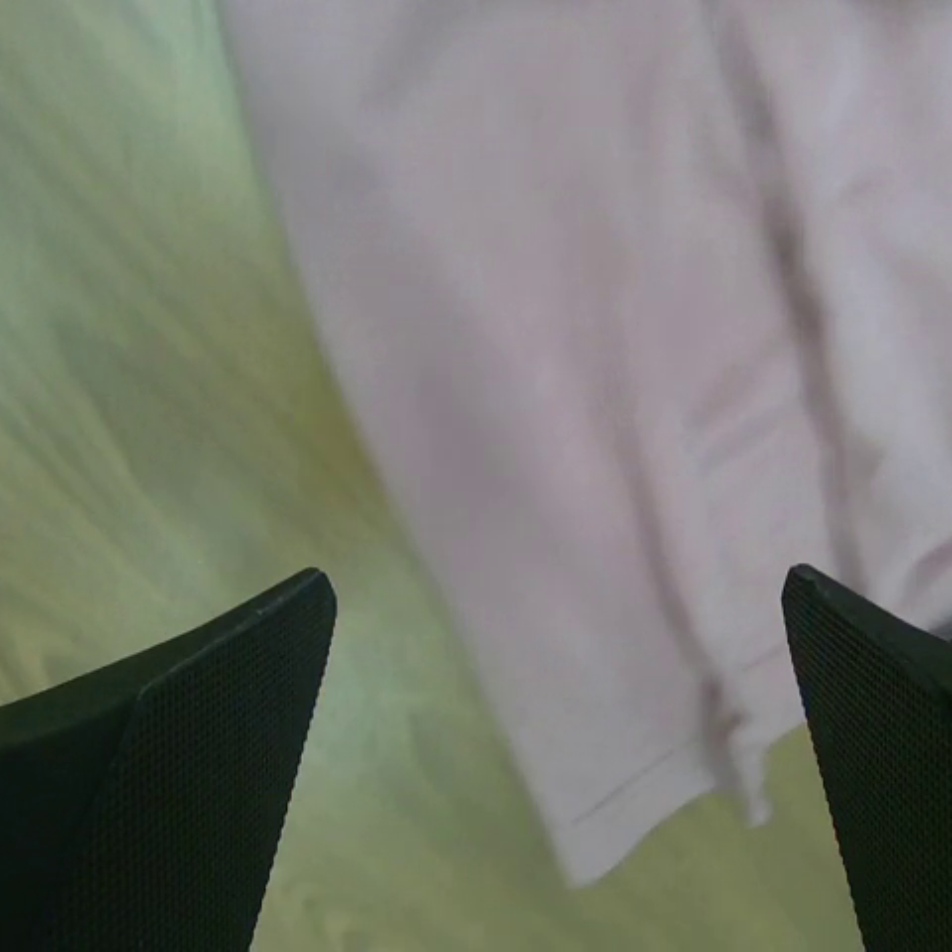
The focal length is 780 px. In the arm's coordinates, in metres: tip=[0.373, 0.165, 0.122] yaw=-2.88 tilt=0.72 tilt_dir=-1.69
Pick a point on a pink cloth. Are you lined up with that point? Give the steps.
Pink cloth: pixel (683, 288)
Where the gripper would land if lowered straight down: (463, 477)
Error right in the picture ≈ 0.074 m
Error up in the picture ≈ 0.058 m
Picture right, in the arm's axes = (cos(yaw), sin(yaw)) = (cos(-2.88), sin(-2.88)) = (-0.966, -0.259)
Picture up, in the arm's axes = (-sin(yaw), cos(yaw)) = (0.259, -0.966)
Move = error right × picture right + error up × picture up = 0.074 × (-0.966, -0.259) + 0.058 × (0.259, -0.966) = (-0.056, -0.075) m
New position = tip + move = (0.373, 0.165) + (-0.056, -0.075) = (0.317, 0.090) m
Distance to move = √((-0.056)² + (-0.075)²) = 0.094 m
Lined up (within 0.02 m)? 0.094 ≥ 0.02, so no
